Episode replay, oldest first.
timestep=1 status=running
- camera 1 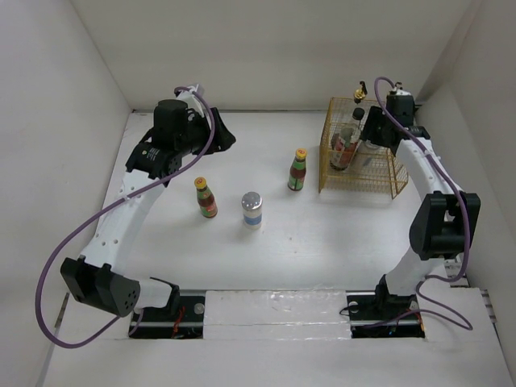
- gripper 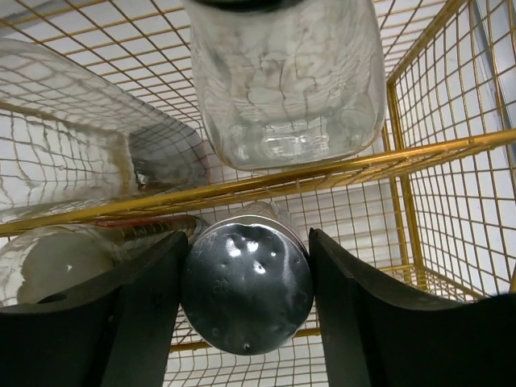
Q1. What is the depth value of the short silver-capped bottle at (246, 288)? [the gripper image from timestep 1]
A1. 13.1 cm.

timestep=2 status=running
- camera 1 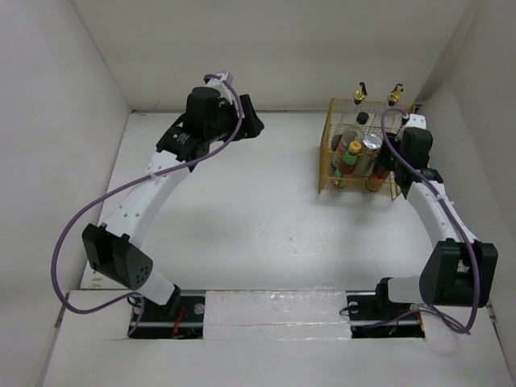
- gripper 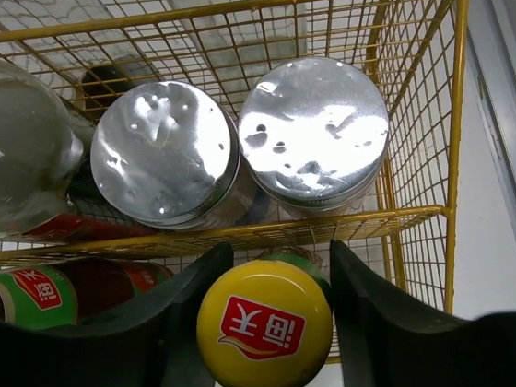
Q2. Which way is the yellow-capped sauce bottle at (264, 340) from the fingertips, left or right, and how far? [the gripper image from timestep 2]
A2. Left 0.2 cm.

